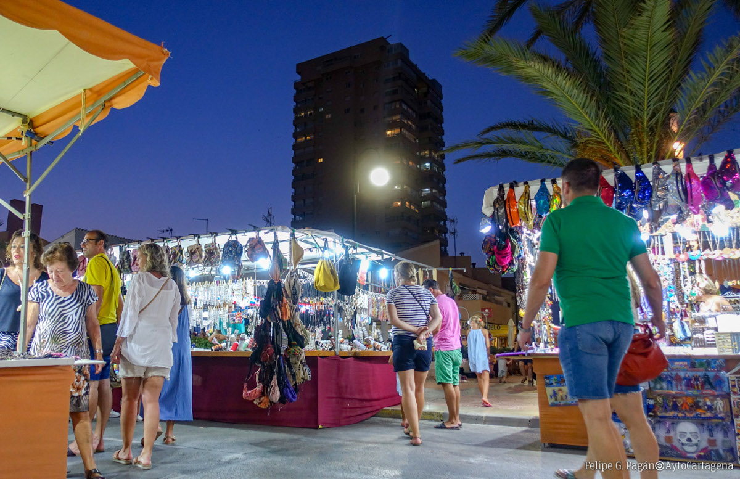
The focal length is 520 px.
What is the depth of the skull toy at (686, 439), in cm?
478.1
